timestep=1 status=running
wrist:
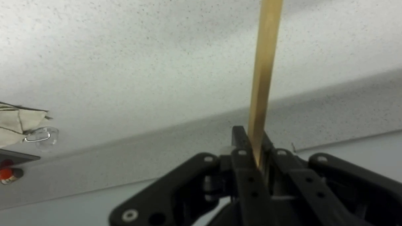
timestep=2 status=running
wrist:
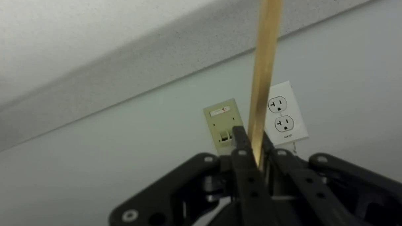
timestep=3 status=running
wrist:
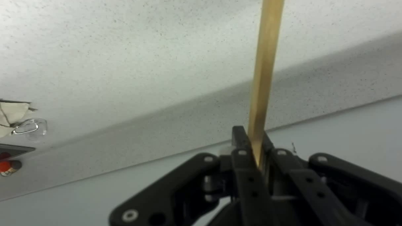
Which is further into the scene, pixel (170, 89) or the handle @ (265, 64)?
Pixel (170, 89)
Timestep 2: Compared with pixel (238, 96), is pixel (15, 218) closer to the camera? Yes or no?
No
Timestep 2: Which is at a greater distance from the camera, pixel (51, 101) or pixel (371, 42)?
Pixel (51, 101)
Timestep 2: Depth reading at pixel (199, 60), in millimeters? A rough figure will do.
473mm
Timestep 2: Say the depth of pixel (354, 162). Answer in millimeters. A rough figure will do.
409mm
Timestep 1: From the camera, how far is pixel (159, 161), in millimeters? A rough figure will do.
550mm
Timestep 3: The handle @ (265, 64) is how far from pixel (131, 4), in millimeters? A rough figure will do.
194mm
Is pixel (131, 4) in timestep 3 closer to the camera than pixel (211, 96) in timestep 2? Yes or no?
Yes
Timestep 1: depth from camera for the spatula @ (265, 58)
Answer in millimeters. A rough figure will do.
124mm
